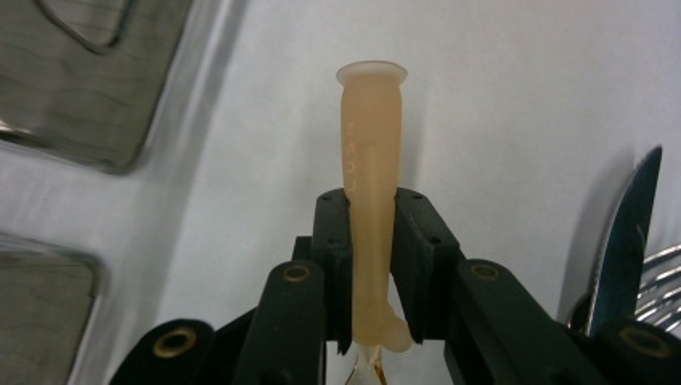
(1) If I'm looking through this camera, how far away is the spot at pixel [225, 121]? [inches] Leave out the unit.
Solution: 5.5
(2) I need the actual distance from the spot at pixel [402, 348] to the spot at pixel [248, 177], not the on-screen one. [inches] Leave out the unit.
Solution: 3.3
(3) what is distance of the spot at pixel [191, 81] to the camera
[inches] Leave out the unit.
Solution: 5.7
